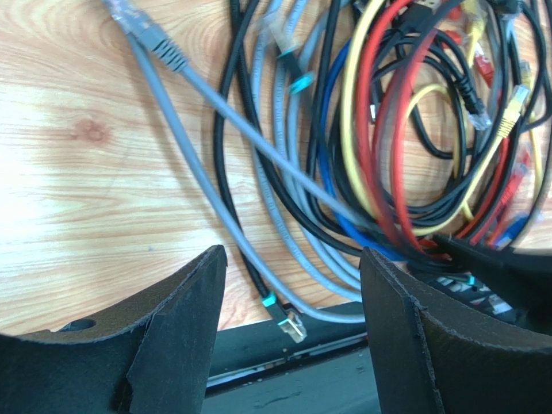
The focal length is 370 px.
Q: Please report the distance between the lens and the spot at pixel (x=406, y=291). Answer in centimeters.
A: Around 9.4 centimeters.
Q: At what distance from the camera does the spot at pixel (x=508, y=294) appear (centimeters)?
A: 24.0 centimeters or so.
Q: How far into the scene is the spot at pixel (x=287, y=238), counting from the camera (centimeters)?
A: The spot at pixel (x=287, y=238) sits about 24.0 centimeters away.
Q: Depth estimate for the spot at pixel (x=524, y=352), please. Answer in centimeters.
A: It's 4.2 centimeters away.
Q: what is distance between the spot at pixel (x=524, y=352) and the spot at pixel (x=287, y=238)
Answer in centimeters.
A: About 19.9 centimeters.
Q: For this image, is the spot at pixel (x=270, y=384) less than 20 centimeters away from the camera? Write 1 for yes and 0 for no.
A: 0
